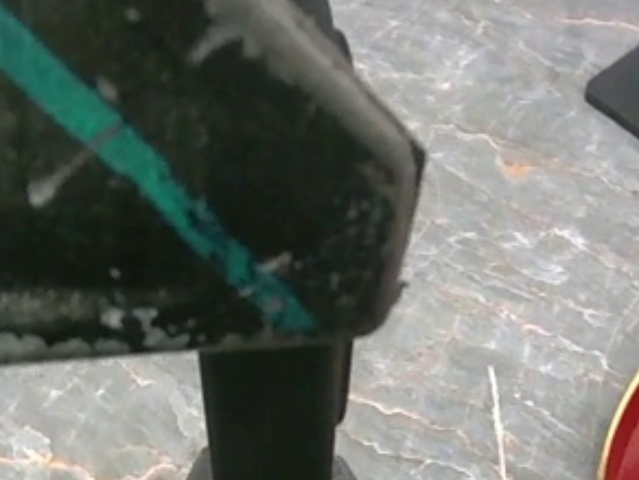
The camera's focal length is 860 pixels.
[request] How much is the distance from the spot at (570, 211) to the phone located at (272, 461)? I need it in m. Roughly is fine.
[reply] 0.45
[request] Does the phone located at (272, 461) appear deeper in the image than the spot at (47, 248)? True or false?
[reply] True
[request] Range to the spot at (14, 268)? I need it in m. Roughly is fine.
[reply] 0.04
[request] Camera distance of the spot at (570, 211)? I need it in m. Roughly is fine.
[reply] 0.50
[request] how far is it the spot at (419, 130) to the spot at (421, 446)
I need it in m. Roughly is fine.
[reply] 0.21
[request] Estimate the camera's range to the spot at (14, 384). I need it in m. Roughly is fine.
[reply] 0.47
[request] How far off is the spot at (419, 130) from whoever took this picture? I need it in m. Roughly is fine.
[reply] 0.55
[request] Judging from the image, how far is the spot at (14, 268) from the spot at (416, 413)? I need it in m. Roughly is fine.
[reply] 0.41
